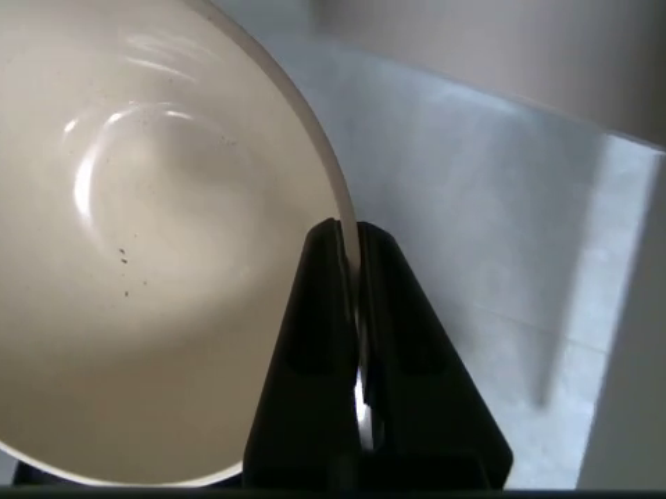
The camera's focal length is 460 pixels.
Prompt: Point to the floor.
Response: 500,180

